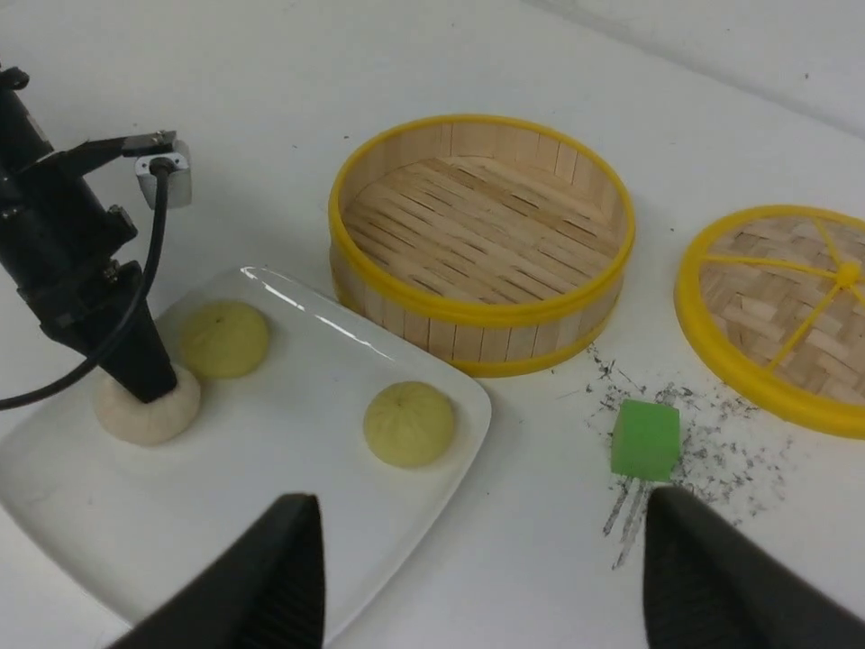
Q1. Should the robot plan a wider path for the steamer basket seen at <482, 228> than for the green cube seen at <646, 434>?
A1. yes

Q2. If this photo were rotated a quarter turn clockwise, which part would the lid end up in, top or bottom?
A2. bottom

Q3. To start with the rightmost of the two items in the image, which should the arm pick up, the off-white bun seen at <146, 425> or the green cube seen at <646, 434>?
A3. the green cube

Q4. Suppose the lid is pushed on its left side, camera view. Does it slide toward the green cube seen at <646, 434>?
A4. no

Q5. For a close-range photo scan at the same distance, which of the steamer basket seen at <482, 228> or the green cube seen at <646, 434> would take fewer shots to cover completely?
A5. the green cube

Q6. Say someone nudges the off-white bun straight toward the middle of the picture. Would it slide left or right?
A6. right

